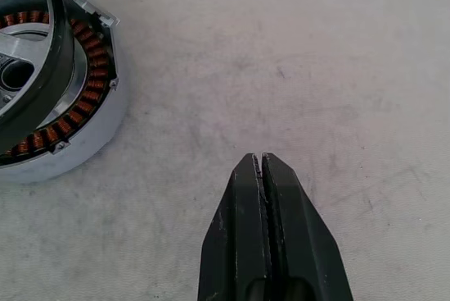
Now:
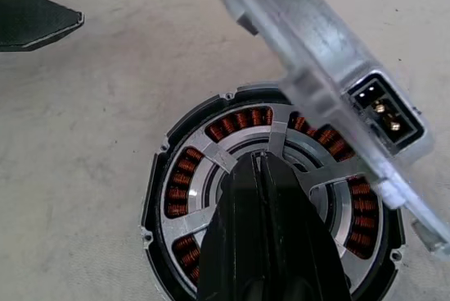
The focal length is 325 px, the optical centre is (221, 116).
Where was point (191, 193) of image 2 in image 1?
out of view
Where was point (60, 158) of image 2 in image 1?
out of view
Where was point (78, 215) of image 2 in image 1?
out of view
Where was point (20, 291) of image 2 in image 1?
out of view
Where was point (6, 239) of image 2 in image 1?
out of view
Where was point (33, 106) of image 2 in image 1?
out of view
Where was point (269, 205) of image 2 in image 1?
on the gripper
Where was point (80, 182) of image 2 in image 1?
out of view
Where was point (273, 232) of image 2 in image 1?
on the gripper
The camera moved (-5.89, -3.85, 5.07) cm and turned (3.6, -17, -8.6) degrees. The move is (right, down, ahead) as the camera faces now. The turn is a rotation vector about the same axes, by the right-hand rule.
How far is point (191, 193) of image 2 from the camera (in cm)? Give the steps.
Same point in image 1: out of view, so can't triangulate
Estimated depth ≈ 11.0 cm
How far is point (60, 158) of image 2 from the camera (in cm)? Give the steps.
Same point in image 1: out of view, so can't triangulate
Estimated depth ≈ 15.5 cm
